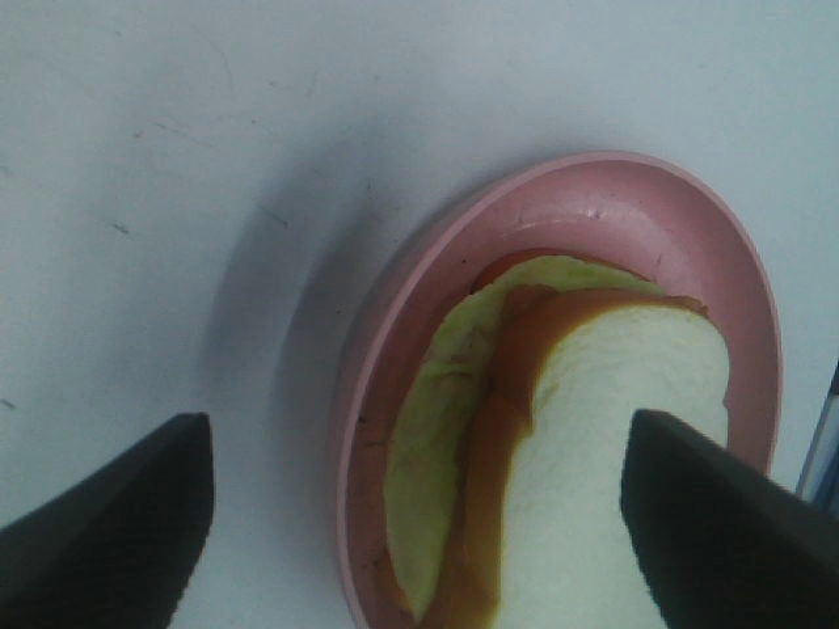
The TCP must translate sideways to align with the sandwich at column 577, row 459, by 2.0 in to the right.
The along-axis distance from the fingertips to the sandwich at column 577, row 459 works out to 2.9 in.
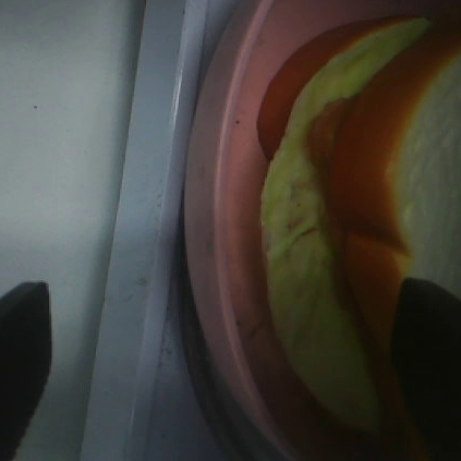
The TCP must translate sideways to align with the sandwich at column 420, row 189, by 2.3 in to the right.
The along-axis distance from the fingertips to the plate at column 223, row 156 works out to 0.9 in.
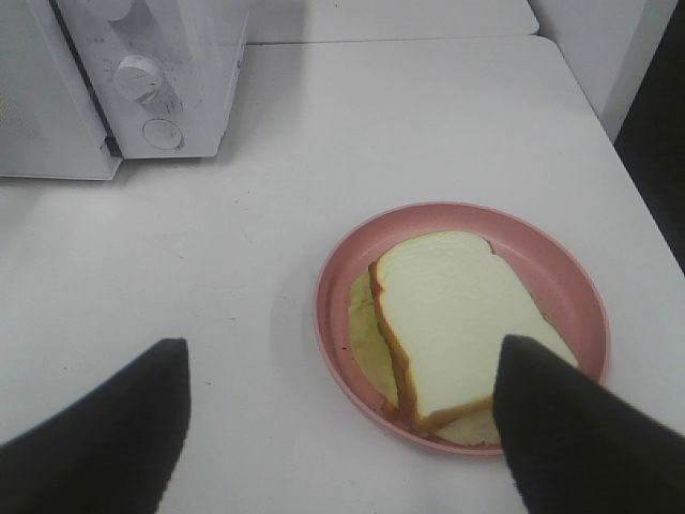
The TCP must translate sideways to align with the sandwich at column 459, row 321, by 3.2 in to the right.
The along-axis distance from the fingertips to the sandwich at column 459, row 321 works out to 8.2 in.
